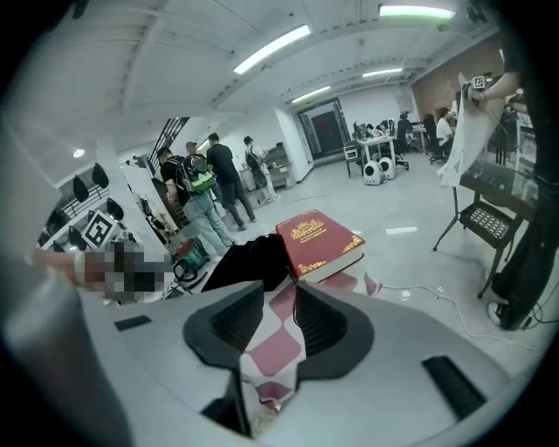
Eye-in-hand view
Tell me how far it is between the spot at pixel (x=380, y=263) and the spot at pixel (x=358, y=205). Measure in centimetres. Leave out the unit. 104
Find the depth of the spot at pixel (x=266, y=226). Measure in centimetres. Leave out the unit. 220
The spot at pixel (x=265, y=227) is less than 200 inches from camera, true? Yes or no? Yes
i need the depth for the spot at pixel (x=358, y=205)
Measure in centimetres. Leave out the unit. 170
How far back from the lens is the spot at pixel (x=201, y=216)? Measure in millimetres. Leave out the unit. 1514
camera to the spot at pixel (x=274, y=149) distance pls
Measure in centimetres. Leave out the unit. 362
